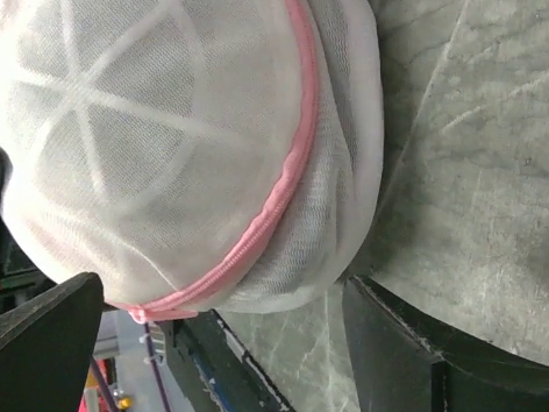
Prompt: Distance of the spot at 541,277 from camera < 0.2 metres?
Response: yep

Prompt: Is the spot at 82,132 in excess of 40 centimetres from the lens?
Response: nope

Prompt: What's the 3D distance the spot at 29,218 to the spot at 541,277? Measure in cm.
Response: They're about 17.1 centimetres apart.

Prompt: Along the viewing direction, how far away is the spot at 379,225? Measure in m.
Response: Estimated at 0.202 metres.

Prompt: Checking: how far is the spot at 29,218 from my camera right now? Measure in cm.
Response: I'd estimate 18.4 centimetres.

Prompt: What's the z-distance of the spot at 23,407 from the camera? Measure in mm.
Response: 92 millimetres from the camera.

